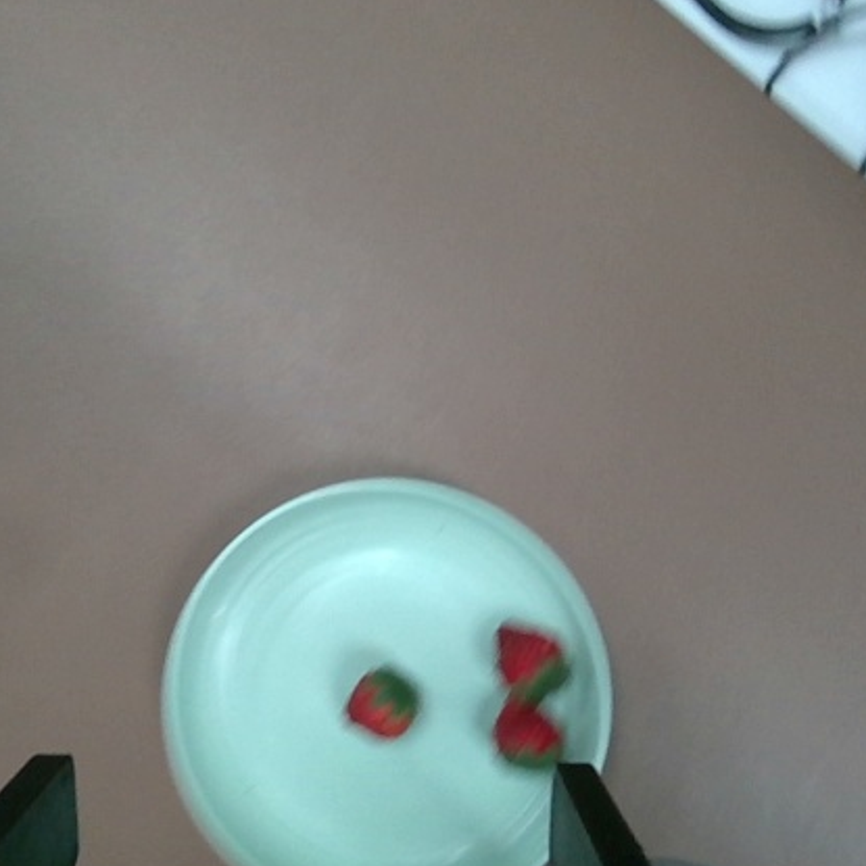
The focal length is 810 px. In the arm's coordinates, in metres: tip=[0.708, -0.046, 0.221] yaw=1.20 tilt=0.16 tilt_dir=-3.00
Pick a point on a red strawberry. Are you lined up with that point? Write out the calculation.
Red strawberry: pixel (385, 700)
Spot straight below the gripper: (382, 656)
Gap right in the picture ≈ 0.002 m
Gap up in the picture ≈ -0.015 m
Picture right, in the arm's axes = (cos(yaw), sin(yaw)) = (cos(1.20), sin(1.20)) = (0.362, 0.932)
Picture up, in the arm's axes = (-sin(yaw), cos(yaw)) = (-0.932, 0.362)
Move = gap right · picture right + gap up · picture up = 0.002 · (0.362, 0.932) + (-0.015) · (-0.932, 0.362) = (0.015, -0.004) m
New position = tip + move = (0.708, -0.046) + (0.015, -0.004) = (0.723, -0.050) m
Length of the move = √(0.015² + (-0.004)²) = 0.016 m
Lined up (within 0.02 m)? 0.016 < 0.02, so yes
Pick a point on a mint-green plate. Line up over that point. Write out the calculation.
Mint-green plate: pixel (355, 827)
Spot straight below the gripper: (382, 656)
Gap right in the picture ≈ -0.015 m
Gap up in the picture ≈ -0.081 m
Picture right, in the arm's axes = (cos(yaw), sin(yaw)) = (cos(1.20), sin(1.20)) = (0.362, 0.932)
Picture up, in the arm's axes = (-sin(yaw), cos(yaw)) = (-0.932, 0.362)
Move = gap right · picture right + gap up · picture up = -0.015 · (0.362, 0.932) + (-0.081) · (-0.932, 0.362) = (0.070, -0.043) m
New position = tip + move = (0.708, -0.046) + (0.070, -0.043) = (0.778, -0.089) m
Length of the move = √(0.070² + (-0.043)²) = 0.082 m
Lined up already (within 0.02 m)? 0.082 ≥ 0.02, so no
